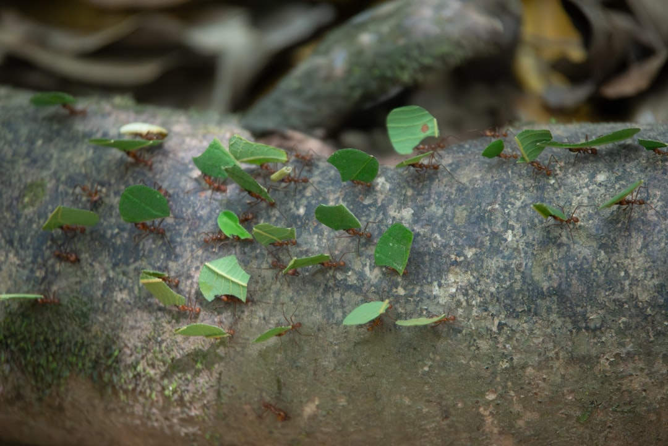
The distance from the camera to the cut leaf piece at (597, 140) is 204 mm.
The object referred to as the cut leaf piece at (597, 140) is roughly 24 mm long.
